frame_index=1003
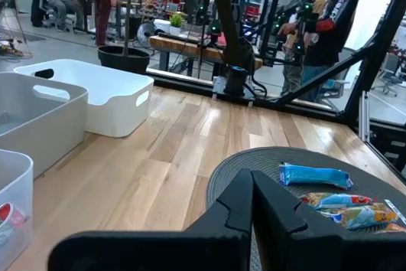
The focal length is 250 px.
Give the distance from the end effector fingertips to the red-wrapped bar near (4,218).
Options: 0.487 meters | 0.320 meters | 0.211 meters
0.211 meters
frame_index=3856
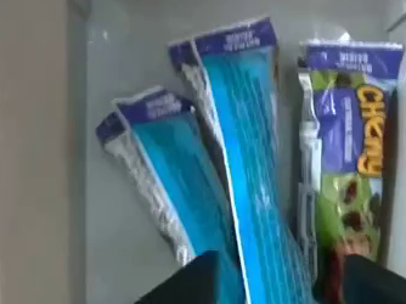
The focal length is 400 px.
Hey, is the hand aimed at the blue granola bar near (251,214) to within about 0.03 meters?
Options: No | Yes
Yes
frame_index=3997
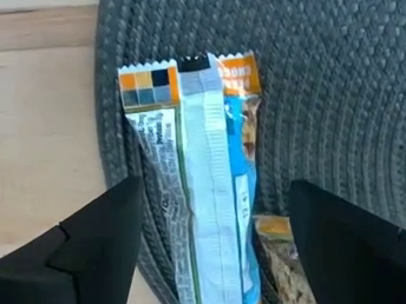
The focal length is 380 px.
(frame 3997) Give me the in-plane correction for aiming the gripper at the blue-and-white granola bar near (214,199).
left: 0.002 meters, then down: 0.006 meters
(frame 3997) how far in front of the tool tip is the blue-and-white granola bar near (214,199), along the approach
0.010 meters
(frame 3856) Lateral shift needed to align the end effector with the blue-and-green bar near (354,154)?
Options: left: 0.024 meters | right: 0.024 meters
right: 0.024 meters
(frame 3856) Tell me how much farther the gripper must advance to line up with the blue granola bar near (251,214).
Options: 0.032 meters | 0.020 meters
0.020 meters
